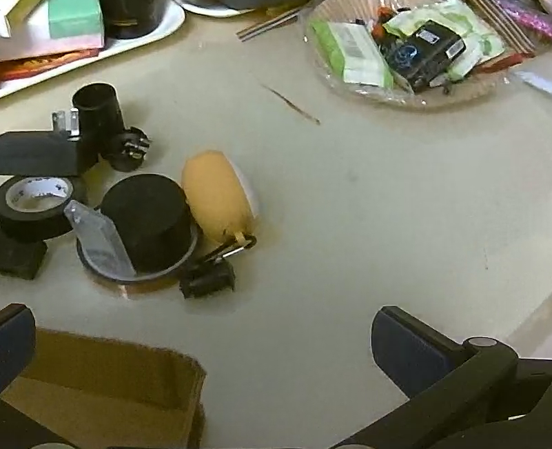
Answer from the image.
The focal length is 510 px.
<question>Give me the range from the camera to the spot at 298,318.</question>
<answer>33.1 centimetres</answer>
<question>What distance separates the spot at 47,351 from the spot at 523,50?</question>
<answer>55.2 centimetres</answer>
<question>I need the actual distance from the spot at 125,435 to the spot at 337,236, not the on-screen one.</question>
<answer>20.1 centimetres</answer>
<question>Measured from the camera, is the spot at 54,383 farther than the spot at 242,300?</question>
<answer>no</answer>
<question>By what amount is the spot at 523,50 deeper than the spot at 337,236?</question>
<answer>14.2 centimetres</answer>
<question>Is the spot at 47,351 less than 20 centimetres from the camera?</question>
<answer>no</answer>
